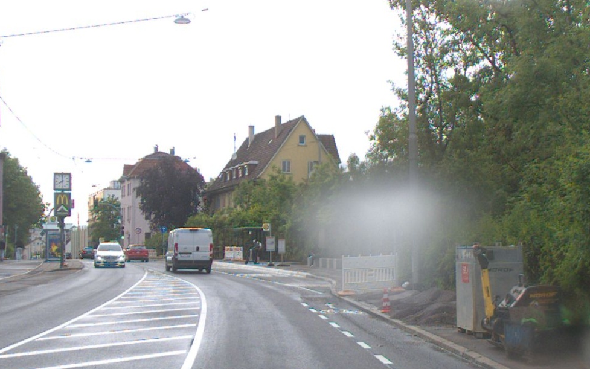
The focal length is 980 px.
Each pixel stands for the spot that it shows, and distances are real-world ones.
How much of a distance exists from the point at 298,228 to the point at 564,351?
6239 centimetres

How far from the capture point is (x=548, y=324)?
12885 millimetres

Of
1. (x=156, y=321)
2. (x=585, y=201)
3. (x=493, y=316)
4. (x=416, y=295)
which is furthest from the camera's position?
(x=416, y=295)

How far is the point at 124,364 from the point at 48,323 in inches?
279

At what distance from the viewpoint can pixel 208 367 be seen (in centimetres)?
1205

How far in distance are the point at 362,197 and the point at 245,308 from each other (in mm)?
31576

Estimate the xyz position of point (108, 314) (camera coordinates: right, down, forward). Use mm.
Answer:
(-3977, 2649, 20778)

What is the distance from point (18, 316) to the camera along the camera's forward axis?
20.6m

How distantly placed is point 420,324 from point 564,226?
10.8 feet

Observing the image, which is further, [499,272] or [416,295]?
[416,295]

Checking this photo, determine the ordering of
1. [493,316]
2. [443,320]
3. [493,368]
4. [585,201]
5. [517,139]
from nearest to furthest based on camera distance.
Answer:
1. [493,368]
2. [493,316]
3. [585,201]
4. [443,320]
5. [517,139]

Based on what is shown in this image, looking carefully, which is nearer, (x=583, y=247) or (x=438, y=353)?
(x=438, y=353)

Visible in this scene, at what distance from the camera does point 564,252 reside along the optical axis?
16716mm

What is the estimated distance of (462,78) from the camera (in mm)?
40170

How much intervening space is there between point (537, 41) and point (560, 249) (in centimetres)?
1173

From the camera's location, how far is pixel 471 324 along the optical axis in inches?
621

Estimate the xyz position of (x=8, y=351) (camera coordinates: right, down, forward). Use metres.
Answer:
(-4.06, 2.26, 13.78)

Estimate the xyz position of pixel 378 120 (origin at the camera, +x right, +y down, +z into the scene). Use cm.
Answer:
(389, -282, 4523)

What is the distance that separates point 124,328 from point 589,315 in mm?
8208

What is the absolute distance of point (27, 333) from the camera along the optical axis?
655 inches

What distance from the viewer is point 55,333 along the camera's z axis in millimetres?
16789

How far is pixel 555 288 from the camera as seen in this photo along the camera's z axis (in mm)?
13642
